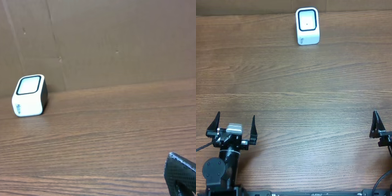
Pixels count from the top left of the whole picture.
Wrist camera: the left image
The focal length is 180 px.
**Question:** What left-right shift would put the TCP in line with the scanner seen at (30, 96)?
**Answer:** left by 14.4 cm

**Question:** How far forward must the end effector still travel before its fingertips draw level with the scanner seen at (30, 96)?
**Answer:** roughly 39.8 cm

